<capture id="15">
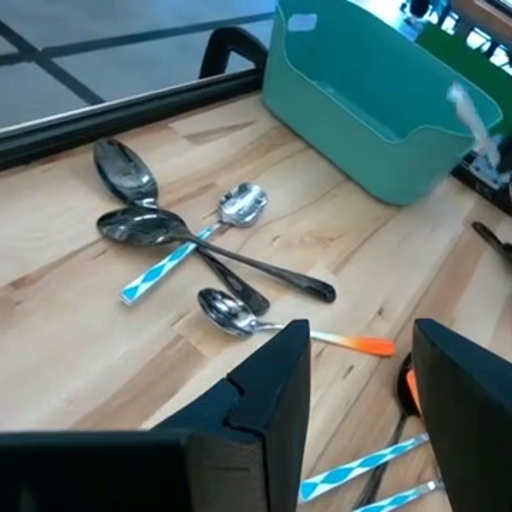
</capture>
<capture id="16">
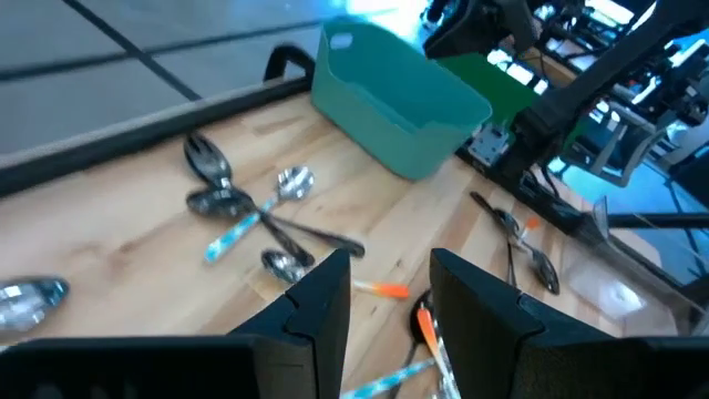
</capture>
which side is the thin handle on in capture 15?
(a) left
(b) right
b
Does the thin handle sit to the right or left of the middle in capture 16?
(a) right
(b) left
b
